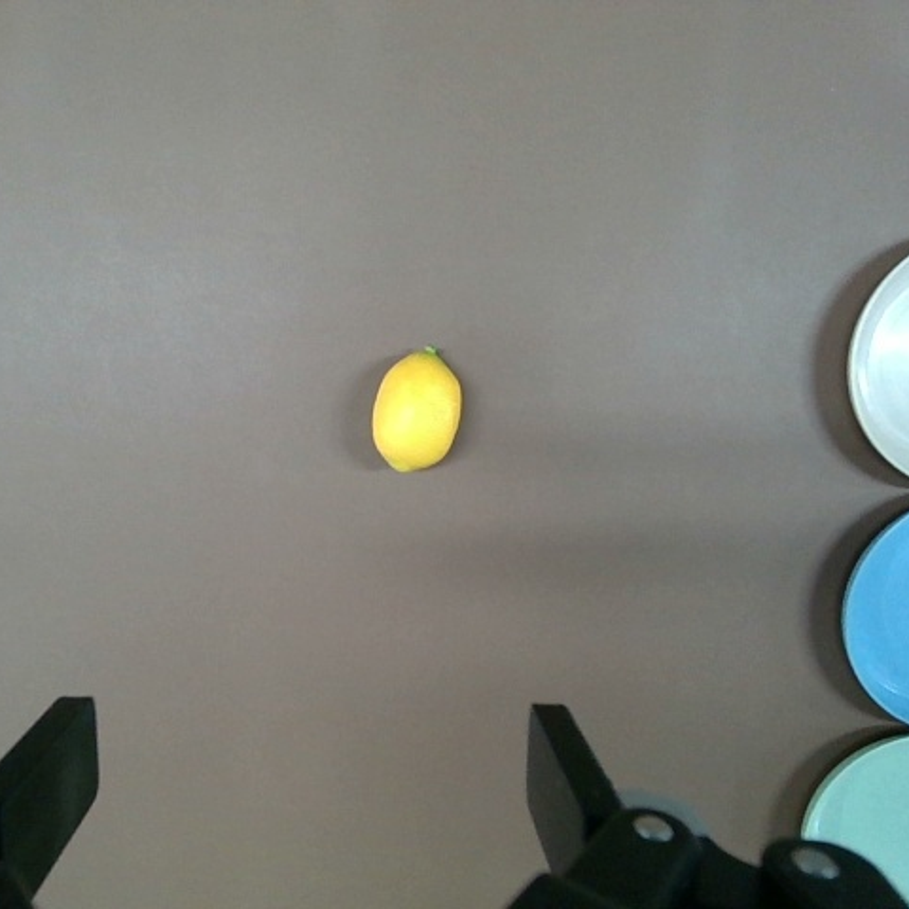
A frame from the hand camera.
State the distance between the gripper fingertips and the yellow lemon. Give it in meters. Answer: 0.369
